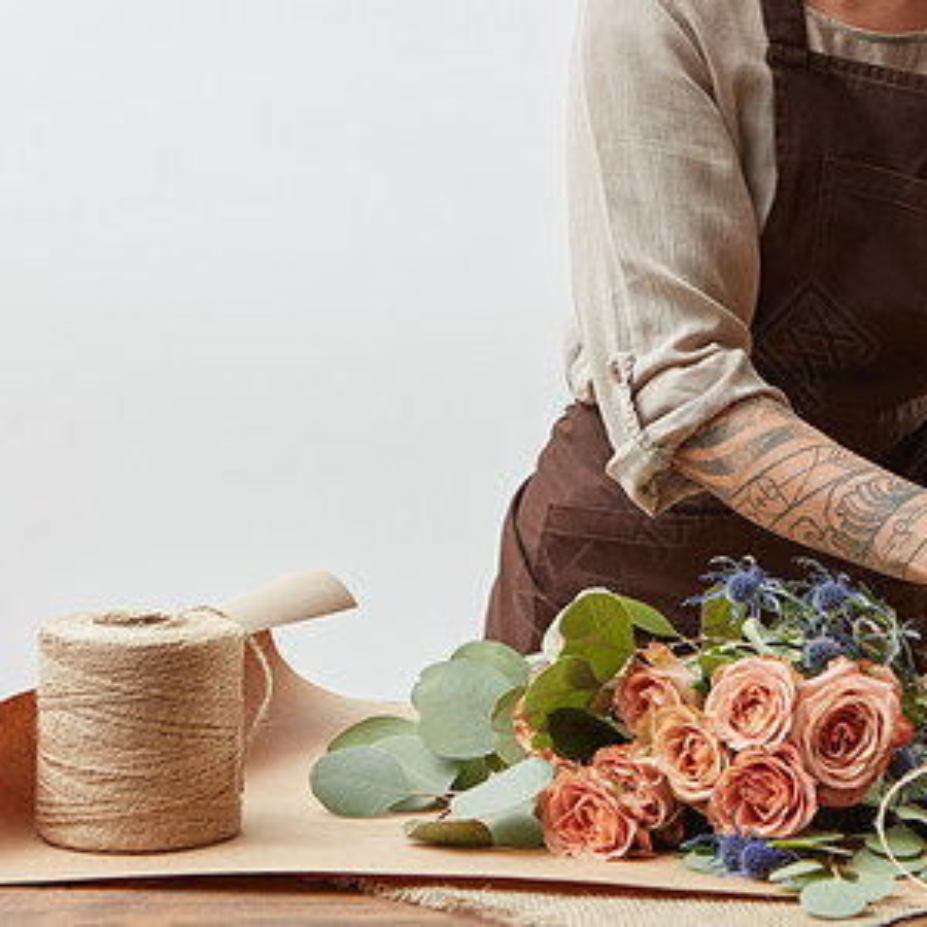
distance from the twine spool at 140,730 to the rose bloom at 848,727 is roughly 1.3 feet
distance from point 662,245 to point 672,84 is roughly 0.4 feet
distance from point 292,699 to point 350,795 is roughly 0.7 feet
The camera is separated from the twine spool at 140,730 by 4.6 feet.
The rose bloom at 848,727 and point 662,245 differ in depth, and the closer of them is the rose bloom at 848,727.
The distance between the lens and point 350,795 is 4.9 feet.
The range from the camera to point 292,699 is 5.6 feet.
